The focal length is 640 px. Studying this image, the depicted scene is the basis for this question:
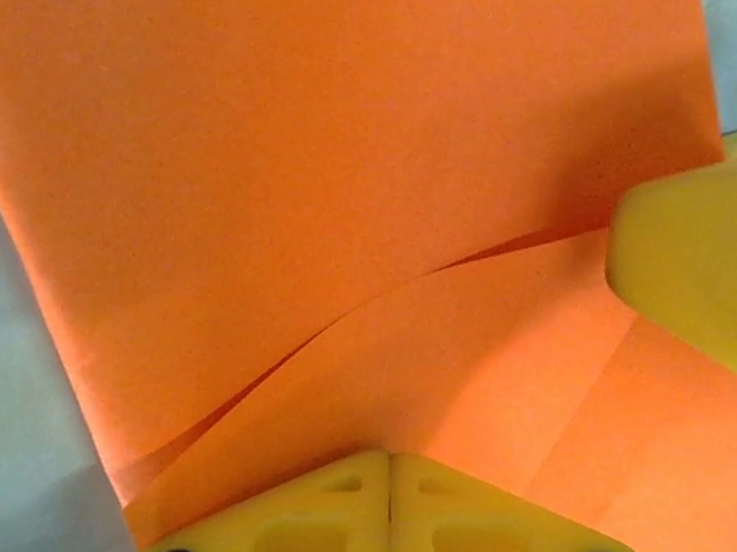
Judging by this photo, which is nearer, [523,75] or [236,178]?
[236,178]

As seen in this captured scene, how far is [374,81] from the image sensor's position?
83 mm

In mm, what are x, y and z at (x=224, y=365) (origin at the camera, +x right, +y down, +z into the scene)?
(-17, 11, 76)

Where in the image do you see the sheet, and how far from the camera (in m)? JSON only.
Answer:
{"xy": [299, 105], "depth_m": 0.076}

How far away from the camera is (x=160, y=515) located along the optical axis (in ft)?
0.243

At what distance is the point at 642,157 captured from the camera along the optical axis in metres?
0.115

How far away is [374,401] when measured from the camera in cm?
9.2

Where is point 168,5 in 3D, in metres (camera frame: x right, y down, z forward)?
(-0.020, -0.028, 0.064)

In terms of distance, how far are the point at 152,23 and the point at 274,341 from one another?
0.127 ft

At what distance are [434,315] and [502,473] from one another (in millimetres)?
36

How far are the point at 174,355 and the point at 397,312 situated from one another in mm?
33

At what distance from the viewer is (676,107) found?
122 mm

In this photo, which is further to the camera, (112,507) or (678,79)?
(678,79)

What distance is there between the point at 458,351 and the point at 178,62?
59mm

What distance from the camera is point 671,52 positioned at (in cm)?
12.0

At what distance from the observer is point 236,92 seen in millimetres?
71

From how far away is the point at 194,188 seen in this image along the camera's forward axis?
0.070 meters
